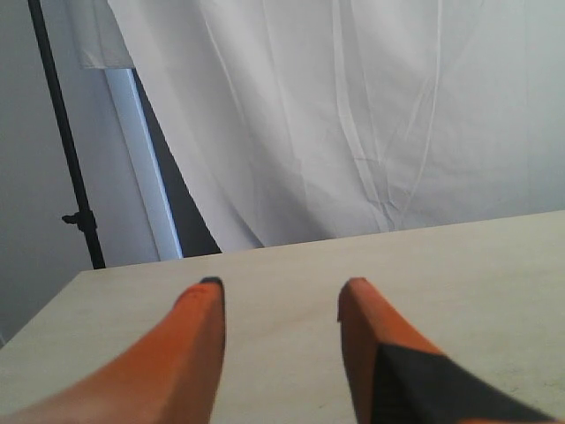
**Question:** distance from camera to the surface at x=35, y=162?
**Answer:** Its depth is about 89.1 centimeters.

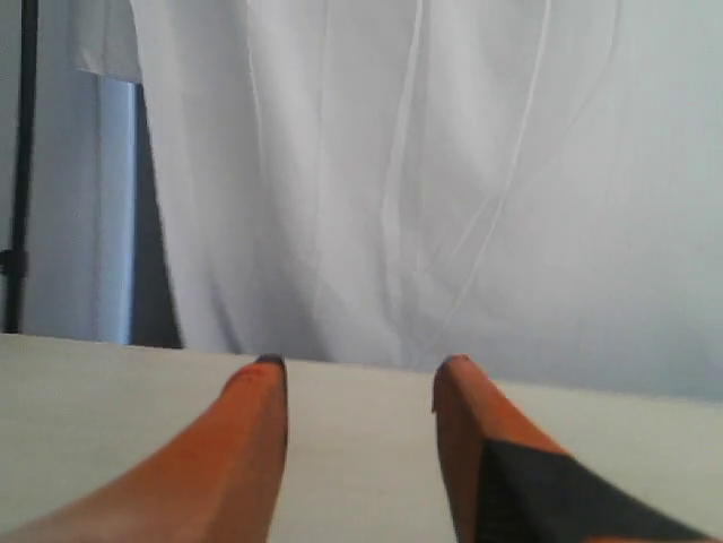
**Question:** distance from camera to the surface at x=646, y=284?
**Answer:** Its depth is about 79.6 centimeters.

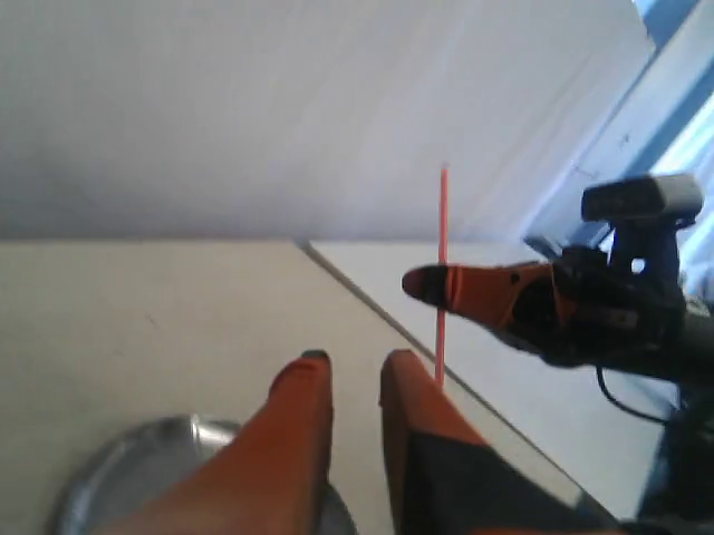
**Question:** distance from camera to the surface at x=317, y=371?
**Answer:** Its depth is about 10.1 centimeters.

